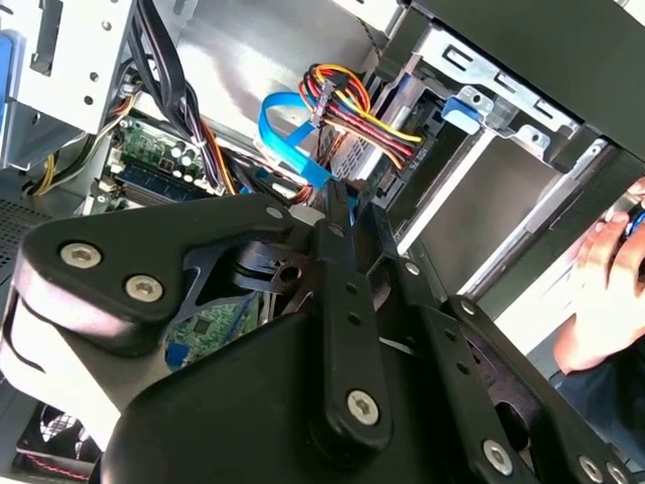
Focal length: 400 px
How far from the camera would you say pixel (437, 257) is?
Roughly 29.1 cm from the viewpoint.

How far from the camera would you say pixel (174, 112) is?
Roughly 24.1 cm from the viewpoint.

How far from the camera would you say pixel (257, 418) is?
Roughly 6.5 cm from the viewpoint.

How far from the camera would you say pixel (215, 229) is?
Roughly 9.6 cm from the viewpoint.

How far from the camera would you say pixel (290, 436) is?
Roughly 6.4 cm from the viewpoint.

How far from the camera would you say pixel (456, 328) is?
Roughly 10.1 cm from the viewpoint.

